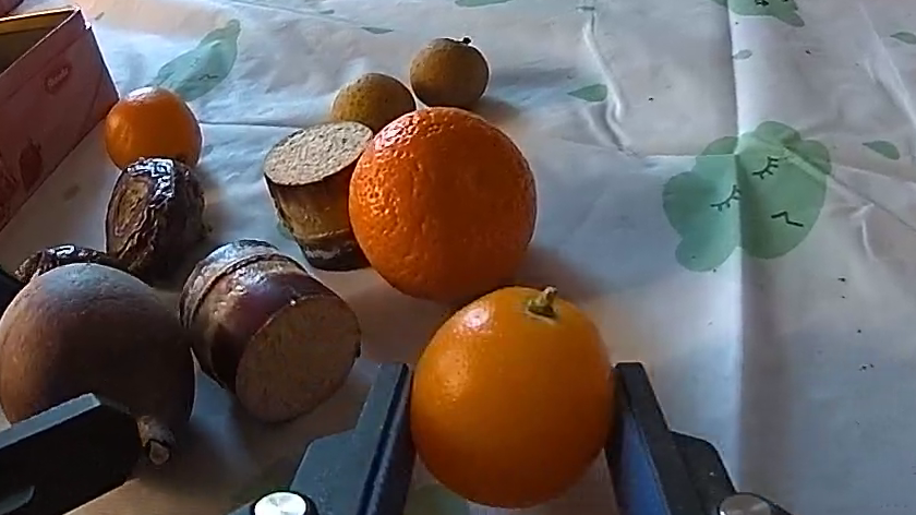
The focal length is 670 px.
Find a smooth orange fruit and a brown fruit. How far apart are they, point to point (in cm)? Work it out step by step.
Smooth orange fruit: at (511, 383), depth ~ 10.0 cm
Brown fruit: at (82, 330), depth ~ 11.2 cm
Difference in the image plane ~ 8.5 cm
Depth difference = 11.2 - 10.0 = 1.2 cm
Straight-line distance = sqrt(difference in the image plane**2 + depth difference**2) = sqrt(8.5**2 + 1.2**2) = 8.6 cm
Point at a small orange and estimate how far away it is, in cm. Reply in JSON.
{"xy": [148, 122], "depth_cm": 20.3}
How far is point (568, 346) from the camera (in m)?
0.105
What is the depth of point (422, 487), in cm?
12.9
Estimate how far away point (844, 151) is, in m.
0.193
